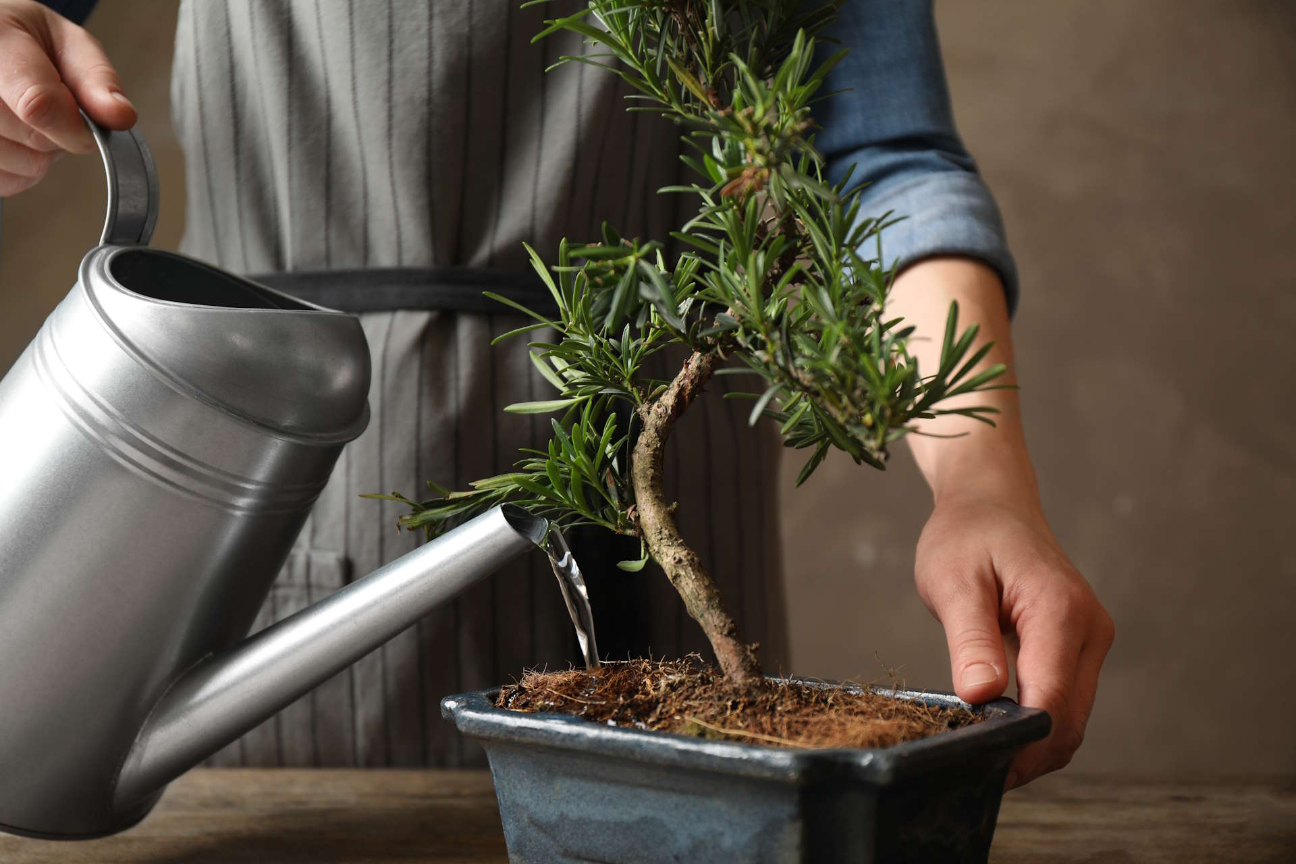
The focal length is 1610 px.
The breadth of the watering can spout is about 2.8 cm.
Physically, the watering can spout is about 20.2 cm in length.
The watering can spout sits 64.2 cm from the camera.
